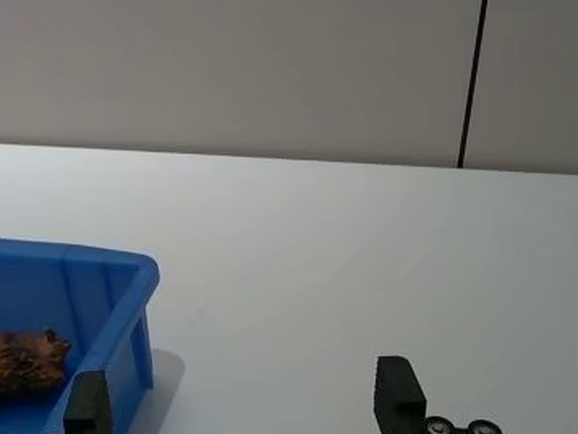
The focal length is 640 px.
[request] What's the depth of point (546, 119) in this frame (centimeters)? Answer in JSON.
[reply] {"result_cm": 53.0}
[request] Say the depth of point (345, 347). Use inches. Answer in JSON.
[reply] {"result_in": 14.5}
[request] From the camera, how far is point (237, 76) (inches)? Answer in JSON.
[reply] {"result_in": 21.3}
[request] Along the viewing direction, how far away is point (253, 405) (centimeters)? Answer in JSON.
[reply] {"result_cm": 33.1}
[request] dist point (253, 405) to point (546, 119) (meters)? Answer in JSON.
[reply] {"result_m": 0.346}
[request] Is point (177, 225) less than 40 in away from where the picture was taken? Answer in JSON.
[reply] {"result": true}
